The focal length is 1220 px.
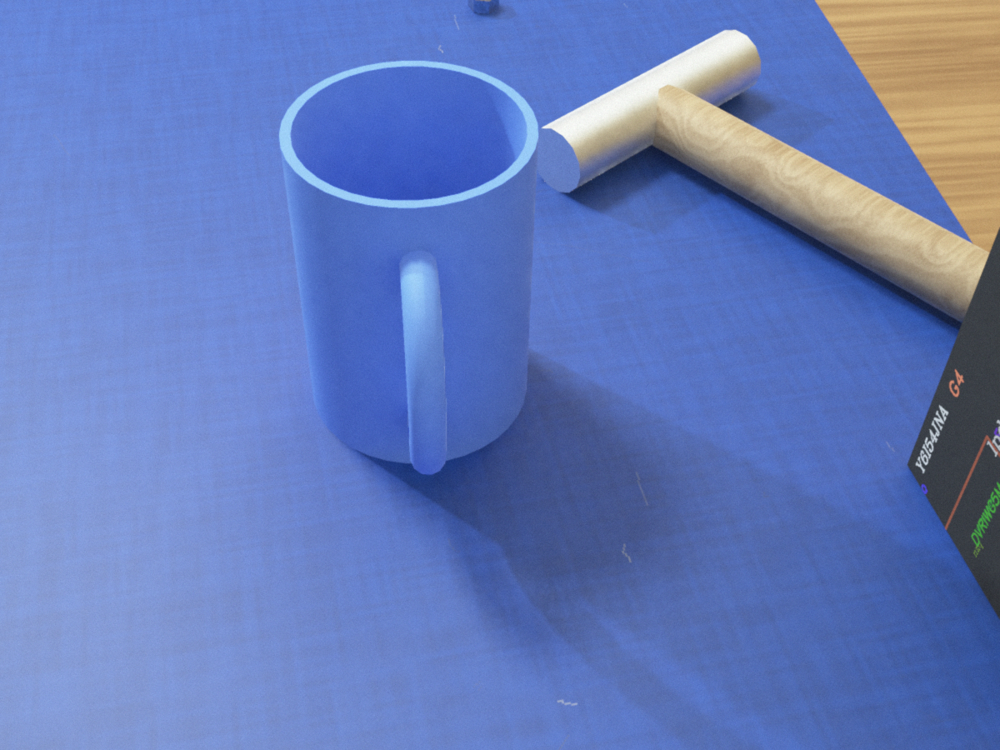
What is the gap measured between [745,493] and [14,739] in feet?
0.706

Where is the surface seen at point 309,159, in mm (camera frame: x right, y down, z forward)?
(-55, -62, 353)

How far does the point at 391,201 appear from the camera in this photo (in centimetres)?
31.0

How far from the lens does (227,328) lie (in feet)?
1.375

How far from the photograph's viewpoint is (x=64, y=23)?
0.561 metres

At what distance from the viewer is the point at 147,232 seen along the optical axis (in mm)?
456

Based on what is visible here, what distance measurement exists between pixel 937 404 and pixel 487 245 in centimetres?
14.1

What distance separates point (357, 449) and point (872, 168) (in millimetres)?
248

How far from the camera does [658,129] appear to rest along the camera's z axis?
482mm

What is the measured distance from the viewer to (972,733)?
12.45 inches

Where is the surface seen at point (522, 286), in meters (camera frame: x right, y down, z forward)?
(0.006, -0.026, 0.353)

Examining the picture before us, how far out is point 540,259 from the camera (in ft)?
1.470

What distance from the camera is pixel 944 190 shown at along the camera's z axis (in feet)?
1.582

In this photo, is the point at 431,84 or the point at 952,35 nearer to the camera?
the point at 431,84

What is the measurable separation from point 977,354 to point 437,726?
176mm

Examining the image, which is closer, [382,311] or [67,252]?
[382,311]

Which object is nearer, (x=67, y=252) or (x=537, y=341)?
(x=537, y=341)
